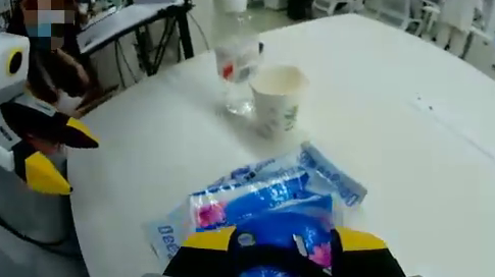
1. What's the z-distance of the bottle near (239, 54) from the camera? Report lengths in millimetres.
Around 263 millimetres.
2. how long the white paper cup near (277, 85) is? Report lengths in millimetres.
About 89 millimetres.
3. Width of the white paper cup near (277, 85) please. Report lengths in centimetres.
The white paper cup near (277, 85): about 5.7 centimetres.
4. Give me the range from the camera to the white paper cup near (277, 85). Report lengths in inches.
Approximately 10.3 inches.
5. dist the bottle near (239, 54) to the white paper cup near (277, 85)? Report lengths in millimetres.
Roughly 64 millimetres in a straight line.
